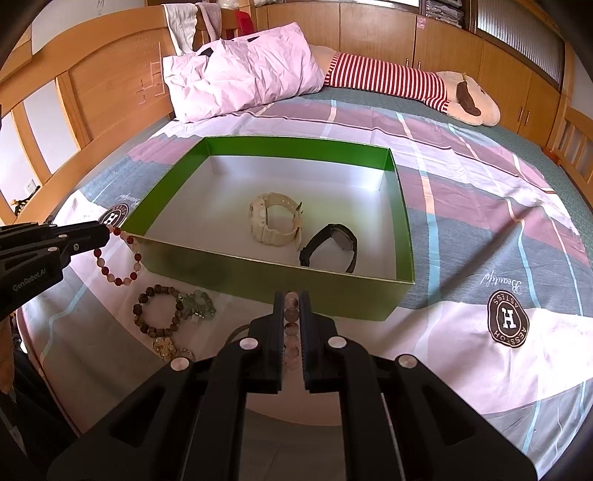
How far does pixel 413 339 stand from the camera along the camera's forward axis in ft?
0.57

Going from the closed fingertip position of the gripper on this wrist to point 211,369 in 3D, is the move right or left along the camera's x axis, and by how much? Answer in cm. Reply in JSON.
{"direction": "left", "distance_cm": 2.7}

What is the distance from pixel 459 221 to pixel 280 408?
328 millimetres

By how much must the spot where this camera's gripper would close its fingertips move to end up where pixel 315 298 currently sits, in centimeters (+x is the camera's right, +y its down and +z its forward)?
(1.7, 0.9, 5.0)

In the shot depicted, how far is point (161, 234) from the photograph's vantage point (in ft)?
0.83

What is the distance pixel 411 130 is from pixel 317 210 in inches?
16.38

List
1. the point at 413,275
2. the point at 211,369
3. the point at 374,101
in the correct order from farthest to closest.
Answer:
the point at 374,101 → the point at 413,275 → the point at 211,369

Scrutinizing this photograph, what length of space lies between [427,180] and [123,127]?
2.490 ft

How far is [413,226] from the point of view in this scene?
0.27 metres

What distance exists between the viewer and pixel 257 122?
1.680 feet

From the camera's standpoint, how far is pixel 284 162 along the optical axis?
1.027ft

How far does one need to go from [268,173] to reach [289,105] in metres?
0.41

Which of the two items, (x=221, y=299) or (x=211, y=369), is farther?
(x=221, y=299)

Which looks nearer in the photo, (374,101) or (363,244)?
(363,244)

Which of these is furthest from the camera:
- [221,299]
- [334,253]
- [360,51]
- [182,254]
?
[360,51]

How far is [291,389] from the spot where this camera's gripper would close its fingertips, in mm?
90

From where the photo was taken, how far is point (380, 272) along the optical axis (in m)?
0.23

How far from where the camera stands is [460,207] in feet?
0.95

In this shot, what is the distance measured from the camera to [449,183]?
1.088 feet

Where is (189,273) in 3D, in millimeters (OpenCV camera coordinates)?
(-99, 31, 203)

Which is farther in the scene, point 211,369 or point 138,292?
point 138,292

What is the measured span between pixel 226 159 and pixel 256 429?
1.142ft

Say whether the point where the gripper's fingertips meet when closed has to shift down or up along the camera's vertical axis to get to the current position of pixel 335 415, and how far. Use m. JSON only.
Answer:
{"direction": "down", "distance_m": 0.102}

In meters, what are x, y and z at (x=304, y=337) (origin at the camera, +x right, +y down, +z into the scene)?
(0.005, 0.037, 0.082)

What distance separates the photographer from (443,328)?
6.98 inches

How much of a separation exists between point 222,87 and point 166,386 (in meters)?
0.71

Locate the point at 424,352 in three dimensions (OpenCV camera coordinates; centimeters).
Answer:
(12.2, 10.3, 16.7)
